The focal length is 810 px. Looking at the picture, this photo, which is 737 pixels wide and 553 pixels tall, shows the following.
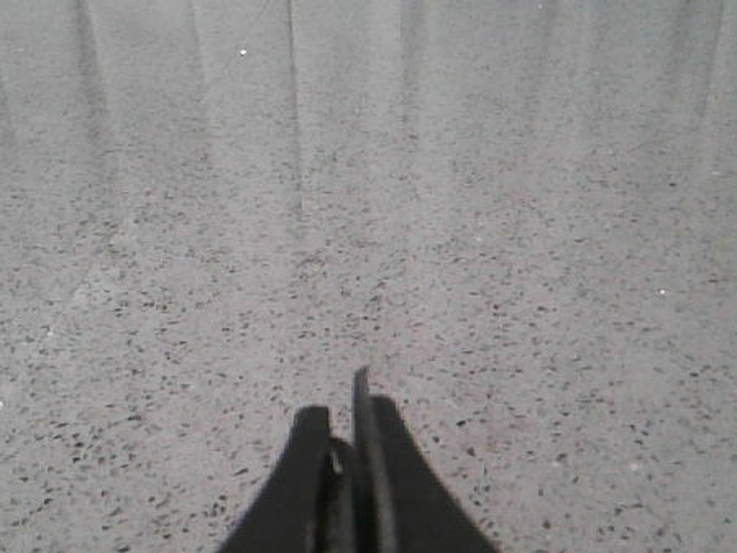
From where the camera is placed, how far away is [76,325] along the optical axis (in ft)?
0.899

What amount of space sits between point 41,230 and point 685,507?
0.849 feet

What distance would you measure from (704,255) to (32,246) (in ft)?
0.863

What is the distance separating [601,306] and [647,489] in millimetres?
85

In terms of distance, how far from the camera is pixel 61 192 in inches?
14.28

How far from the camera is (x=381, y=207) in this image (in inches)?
13.80

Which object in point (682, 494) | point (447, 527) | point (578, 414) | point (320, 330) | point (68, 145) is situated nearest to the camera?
point (447, 527)

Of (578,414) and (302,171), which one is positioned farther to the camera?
(302,171)

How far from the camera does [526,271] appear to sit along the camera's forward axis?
30.6 centimetres

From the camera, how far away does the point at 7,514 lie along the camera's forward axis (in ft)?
0.672

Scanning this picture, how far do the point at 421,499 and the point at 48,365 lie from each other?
20.0 centimetres

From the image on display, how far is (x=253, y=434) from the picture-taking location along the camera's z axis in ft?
0.756

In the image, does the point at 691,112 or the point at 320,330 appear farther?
the point at 691,112

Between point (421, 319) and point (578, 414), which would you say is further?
point (421, 319)

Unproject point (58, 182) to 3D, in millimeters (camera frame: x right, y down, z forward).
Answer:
(-145, -44, 371)

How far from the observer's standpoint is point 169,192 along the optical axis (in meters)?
0.363

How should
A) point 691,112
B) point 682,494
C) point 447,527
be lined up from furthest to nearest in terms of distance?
point 691,112 > point 682,494 > point 447,527

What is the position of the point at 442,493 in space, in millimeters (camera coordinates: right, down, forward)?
(8, 23, 89)

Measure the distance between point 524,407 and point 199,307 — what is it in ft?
0.382

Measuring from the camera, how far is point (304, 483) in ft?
0.296

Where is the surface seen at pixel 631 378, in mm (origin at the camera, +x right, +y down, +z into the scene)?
(80, 31, 253)

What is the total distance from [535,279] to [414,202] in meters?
0.075

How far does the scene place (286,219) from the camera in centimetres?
34.1
